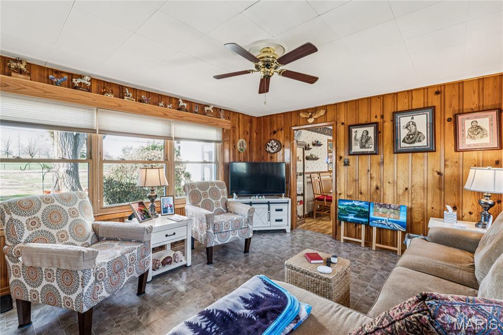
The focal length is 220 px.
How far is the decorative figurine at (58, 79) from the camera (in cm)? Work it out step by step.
Endpoints: (48, 76), (67, 80)
Real span: about 21.3 cm
Apparent span = sqrt((67 - 48)^2 + (80 - 76)^2) = 19 px
Depth = focal length * real span / apparent span = 220 * 21.3 / 19 = 246.6 cm
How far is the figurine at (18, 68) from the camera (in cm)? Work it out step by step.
Endpoints: (7, 67), (27, 67)
Real span: about 20.7 cm
Apparent span = 27 - 7 = 20 px
Depth = focal length * real span / apparent span = 220 * 20.7 / 20 = 227.7 cm
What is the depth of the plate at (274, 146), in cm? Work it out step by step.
Endpoints: (264, 146), (282, 146)
Real span: about 37.8 cm
Apparent span = 282 - 264 = 18 px
Depth = focal length * real span / apparent span = 220 * 37.8 / 18 = 462.0 cm
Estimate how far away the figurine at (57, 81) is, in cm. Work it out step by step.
Endpoints: (48, 77), (67, 79)
Real span: about 20.9 cm
Apparent span = sqrt((67 - 48)^2 + (79 - 77)^2) = 19 px
Depth = focal length * real span / apparent span = 220 * 20.9 / 19 = 242.0 cm
